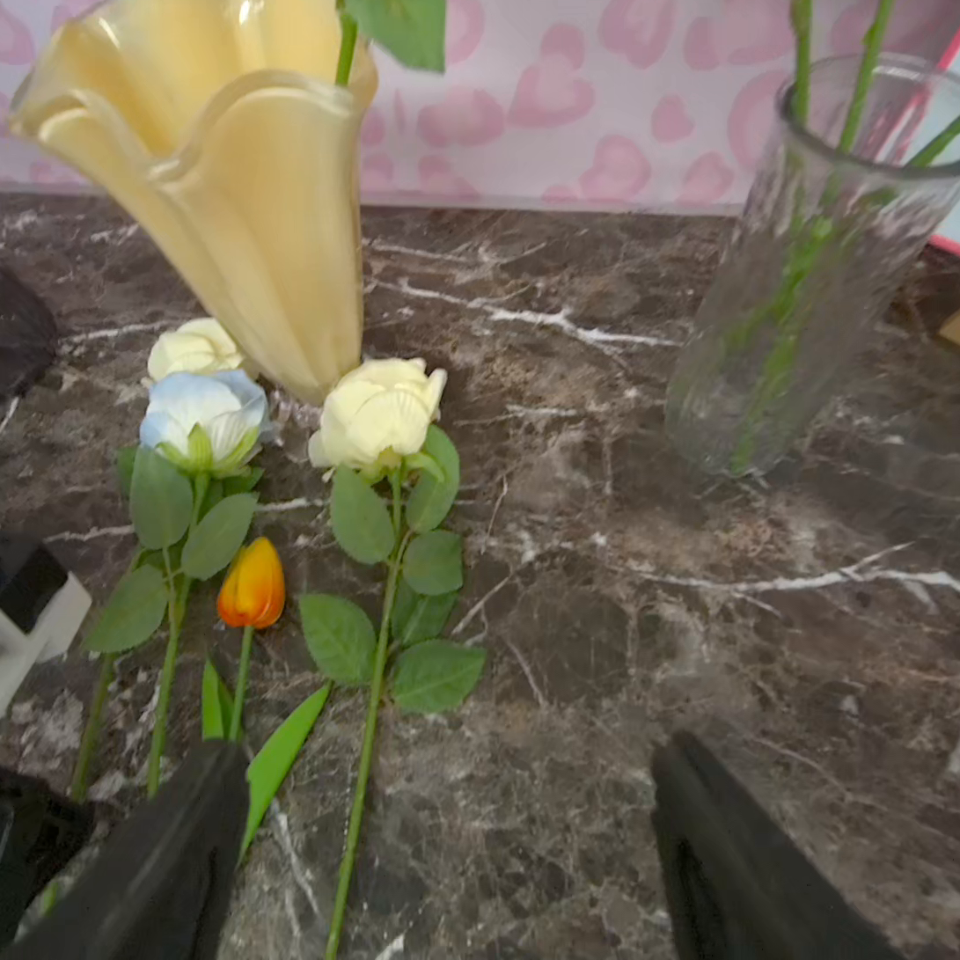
If you cut the picture in two and binned the half with the cream-yellow vase, which half, left or right, did you bin?
left
If someone meant to list the white rose at (384, 400) and the bluish-white rose at (208, 415) from left to right but mistakenly went right to left, which would they name first, the white rose at (384, 400) or the bluish-white rose at (208, 415)?
the white rose
Would the bluish-white rose at (208, 415) have to move leftward in the image to sit directly above or below the white rose at (384, 400)?
no
In top-left-origin pixel coordinates, would checking whether the y of the bluish-white rose at (208, 415) is below the y of the cream-yellow vase numerically return true?
no
To close the horizontal gap between the cream-yellow vase and the gripper by moving only the cream-yellow vase, should it be shifted right or left?
right
Which of the bluish-white rose at (208, 415) or the cream-yellow vase sits with a smaller gap to the image's lower border?
the bluish-white rose
